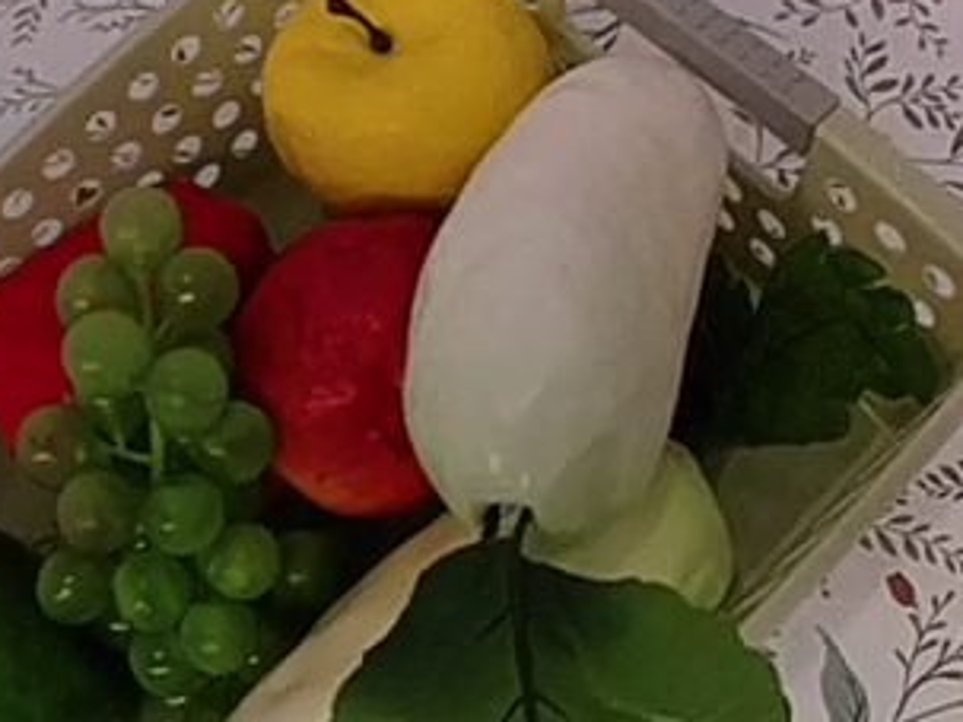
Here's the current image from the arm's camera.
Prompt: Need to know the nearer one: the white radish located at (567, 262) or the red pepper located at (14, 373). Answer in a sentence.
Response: That's the white radish.

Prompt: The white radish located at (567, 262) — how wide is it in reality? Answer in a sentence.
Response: It measures about 52 mm.

